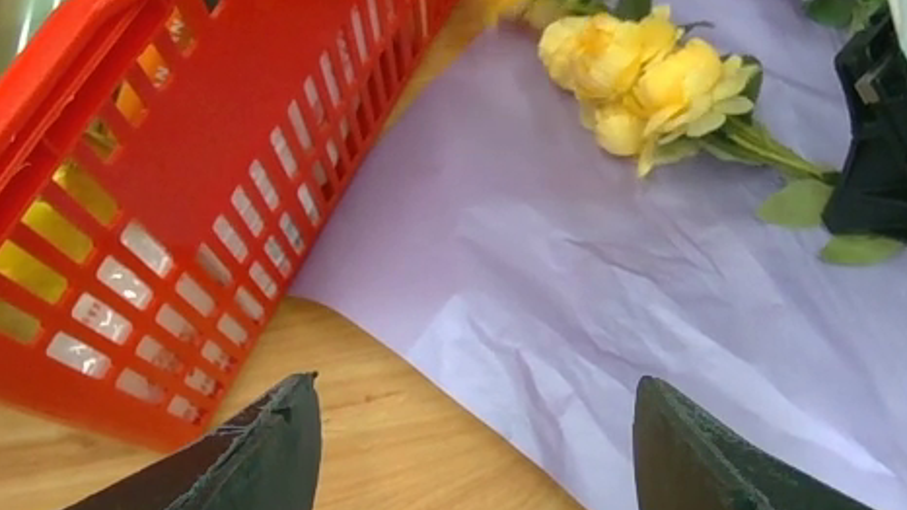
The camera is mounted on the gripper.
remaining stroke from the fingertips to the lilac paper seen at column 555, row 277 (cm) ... 18.8
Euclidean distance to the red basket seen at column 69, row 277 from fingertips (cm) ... 17.8
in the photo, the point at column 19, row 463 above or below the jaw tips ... below
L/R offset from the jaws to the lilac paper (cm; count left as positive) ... -3.7
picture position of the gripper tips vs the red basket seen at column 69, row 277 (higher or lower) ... lower
